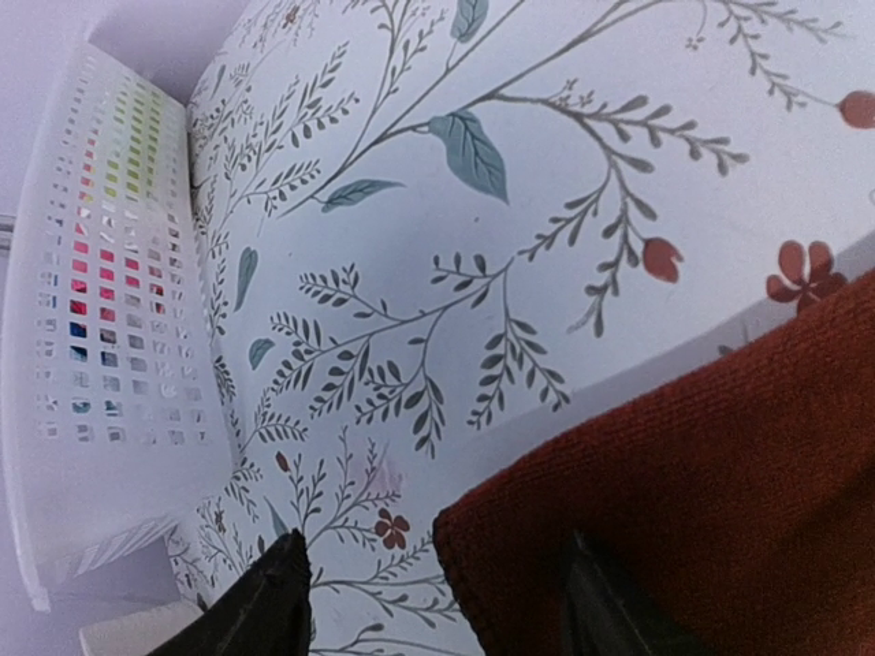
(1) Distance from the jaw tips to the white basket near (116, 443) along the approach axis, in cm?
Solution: about 5 centimetres
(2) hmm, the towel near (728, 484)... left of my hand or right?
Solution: right
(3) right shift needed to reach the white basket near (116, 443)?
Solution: nope
